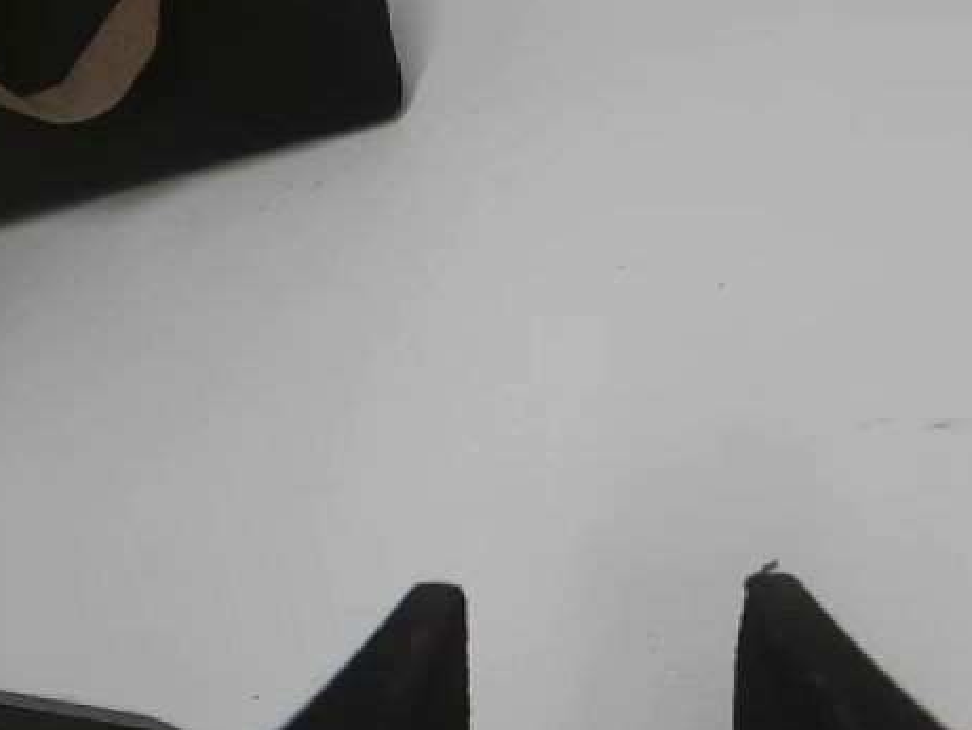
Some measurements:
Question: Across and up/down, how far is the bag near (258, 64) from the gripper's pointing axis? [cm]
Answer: Move the gripper 13.7 centimeters left and 3.9 centimeters up.

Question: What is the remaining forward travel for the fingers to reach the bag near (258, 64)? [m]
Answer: Something like 0.359 meters.

